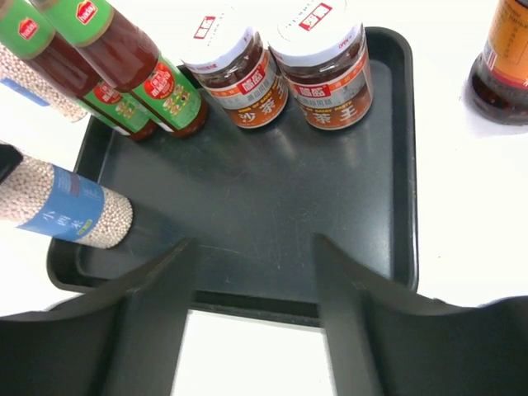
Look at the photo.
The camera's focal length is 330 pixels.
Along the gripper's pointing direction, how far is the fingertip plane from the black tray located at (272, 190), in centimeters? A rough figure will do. 11
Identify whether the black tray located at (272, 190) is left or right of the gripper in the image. right
